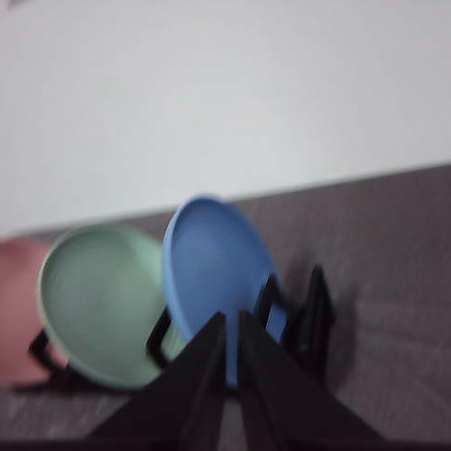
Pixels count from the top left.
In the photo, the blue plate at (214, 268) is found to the left of the gripper.
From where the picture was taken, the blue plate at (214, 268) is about forty-five centimetres away.
